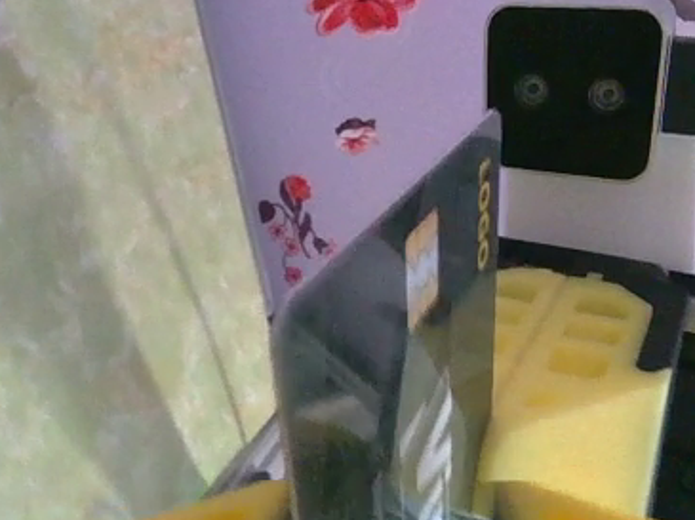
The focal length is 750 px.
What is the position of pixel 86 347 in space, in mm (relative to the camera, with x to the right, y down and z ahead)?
(-143, 48, 419)

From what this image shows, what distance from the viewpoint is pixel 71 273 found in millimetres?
418

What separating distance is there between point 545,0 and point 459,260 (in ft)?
0.33

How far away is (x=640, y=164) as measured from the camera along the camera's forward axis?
177 mm

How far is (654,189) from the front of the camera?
0.18 meters

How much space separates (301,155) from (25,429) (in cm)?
46.7

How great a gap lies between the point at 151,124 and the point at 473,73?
0.34 m

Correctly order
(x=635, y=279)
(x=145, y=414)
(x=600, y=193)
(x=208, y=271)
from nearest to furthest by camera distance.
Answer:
(x=635, y=279) → (x=600, y=193) → (x=145, y=414) → (x=208, y=271)

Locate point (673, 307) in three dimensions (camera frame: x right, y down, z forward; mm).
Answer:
(67, 10, 151)

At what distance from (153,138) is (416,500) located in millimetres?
479

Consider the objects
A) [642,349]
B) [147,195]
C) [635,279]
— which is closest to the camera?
[642,349]

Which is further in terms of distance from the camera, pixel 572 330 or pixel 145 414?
pixel 145 414

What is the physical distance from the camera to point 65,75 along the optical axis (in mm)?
447

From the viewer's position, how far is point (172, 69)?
592 millimetres

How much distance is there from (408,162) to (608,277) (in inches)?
23.55

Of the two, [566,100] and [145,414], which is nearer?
[566,100]

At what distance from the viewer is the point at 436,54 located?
731 mm

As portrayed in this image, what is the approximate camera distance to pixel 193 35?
2.108ft

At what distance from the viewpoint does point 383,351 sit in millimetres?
83

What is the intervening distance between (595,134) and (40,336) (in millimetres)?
305

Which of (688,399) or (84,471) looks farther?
(84,471)

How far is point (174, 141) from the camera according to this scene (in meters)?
0.57

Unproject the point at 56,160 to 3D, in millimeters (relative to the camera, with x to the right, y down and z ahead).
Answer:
(-162, -55, 423)
